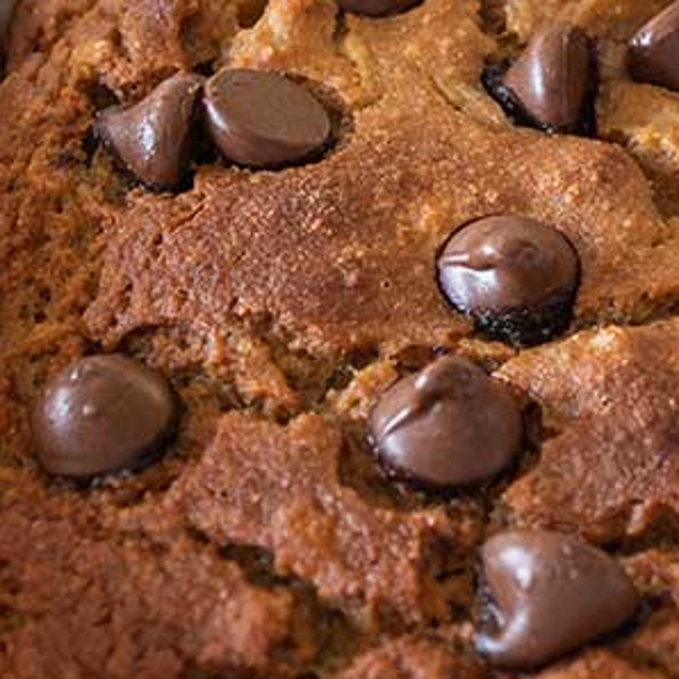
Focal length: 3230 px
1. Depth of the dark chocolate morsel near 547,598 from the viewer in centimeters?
23.0 centimeters
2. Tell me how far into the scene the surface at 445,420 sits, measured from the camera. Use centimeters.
23.8 centimeters
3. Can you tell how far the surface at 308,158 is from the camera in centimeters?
25.8 centimeters
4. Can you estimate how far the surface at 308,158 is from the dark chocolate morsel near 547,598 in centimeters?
4.6 centimeters
